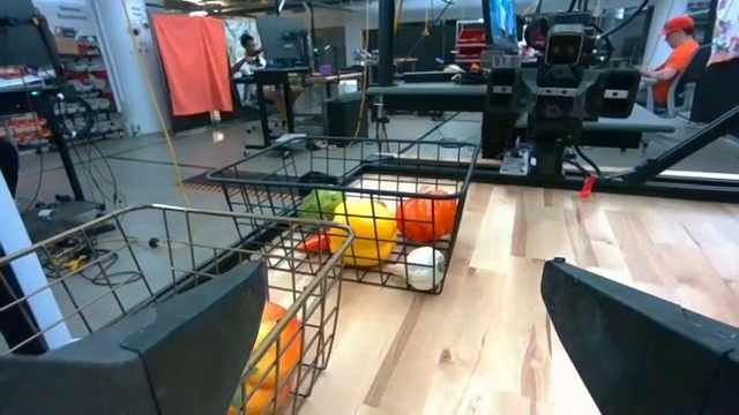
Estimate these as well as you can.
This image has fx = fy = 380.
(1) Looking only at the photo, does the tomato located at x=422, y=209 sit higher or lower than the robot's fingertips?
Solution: In the photo, the tomato located at x=422, y=209 appears higher than the robot's fingertips.
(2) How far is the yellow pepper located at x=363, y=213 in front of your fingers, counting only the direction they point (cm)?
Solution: 30.9 cm along the approach axis.
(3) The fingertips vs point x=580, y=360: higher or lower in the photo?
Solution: The fingertips are higher in the photo.
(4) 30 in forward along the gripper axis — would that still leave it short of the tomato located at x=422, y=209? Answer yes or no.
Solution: no
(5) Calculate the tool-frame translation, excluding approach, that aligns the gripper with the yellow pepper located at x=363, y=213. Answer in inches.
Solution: Go 0.9 in to the left and 3.7 in down.
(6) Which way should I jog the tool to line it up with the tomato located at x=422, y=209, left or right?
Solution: Right, as far as I can tell.
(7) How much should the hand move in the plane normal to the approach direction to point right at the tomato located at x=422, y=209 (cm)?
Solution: The sideways and vertical offset from the gripper's axis to the tomato located at x=422, y=209 is 5.1 cm to the right and 10.5 cm down.
